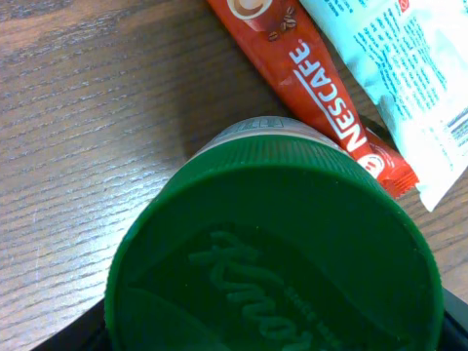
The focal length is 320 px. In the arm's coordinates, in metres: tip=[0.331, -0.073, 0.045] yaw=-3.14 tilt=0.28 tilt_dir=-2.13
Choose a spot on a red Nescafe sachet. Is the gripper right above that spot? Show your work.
Red Nescafe sachet: at (317, 88)
Where the gripper would land: (247, 226)
Offset right in the picture ≈ 0.026 m
Offset up in the picture ≈ 0.062 m
Picture right, in the arm's axes = (cos(yaw), sin(yaw)) = (cos(-3.14), sin(-3.14)) = (-1.000, -0.002)
Picture up, in the arm's axes = (-sin(yaw), cos(yaw)) = (0.002, -1.000)
Move = offset right * picture right + offset up * picture up = 0.026 * (-1.000, -0.002) + 0.062 * (0.002, -1.000) = (-0.026, -0.062) m
Goal = tip + move = (0.331, -0.073) + (-0.026, -0.062) = (0.305, -0.135) m
Length of the move = sqrt((-0.026)^2 + (-0.062)^2) = 0.067 m
Lined up (within 0.02 m)? 0.067 >= 0.02, so no
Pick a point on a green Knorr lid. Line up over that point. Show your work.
Green Knorr lid: at (273, 254)
Where the gripper would land: (247, 226)
Offset right in the picture ≈ -0.003 m
Offset up in the picture ≈ 0.024 m, after correcting for the viewing angle (in raw pixels, the point is below the landing spot)
Picture right, in the arm's axes = (cos(yaw), sin(yaw)) = (cos(-3.14), sin(-3.14)) = (-1.000, -0.002)
Picture up, in the arm's axes = (-sin(yaw), cos(yaw)) = (0.002, -1.000)
Move = offset right * picture right + offset up * picture up = -0.003 * (-1.000, -0.002) + 0.024 * (0.002, -1.000) = (0.003, -0.024) m
Goal = tip + move = (0.331, -0.073) + (0.003, -0.024) = (0.334, -0.097) m
Length of the move = sqrt(0.003^2 + (-0.024)^2) = 0.024 m
Lined up to begin with (within 0.02 m)? 0.024 >= 0.02, so no
